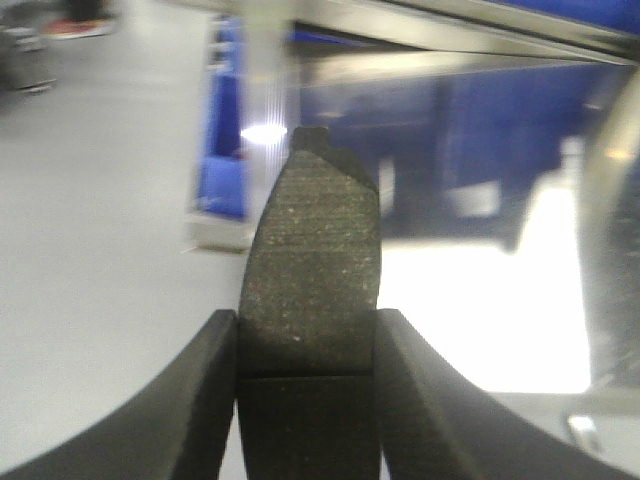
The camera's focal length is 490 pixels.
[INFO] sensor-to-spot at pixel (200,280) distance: 53 inches
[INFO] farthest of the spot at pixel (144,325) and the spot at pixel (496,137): The spot at pixel (144,325)
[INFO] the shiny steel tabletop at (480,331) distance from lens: 14 inches
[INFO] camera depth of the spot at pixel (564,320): 15 inches
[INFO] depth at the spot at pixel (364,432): 5 inches
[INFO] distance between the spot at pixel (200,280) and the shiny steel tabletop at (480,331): 42 inches
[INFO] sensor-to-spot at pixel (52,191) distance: 61 inches
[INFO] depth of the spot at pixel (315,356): 4 inches
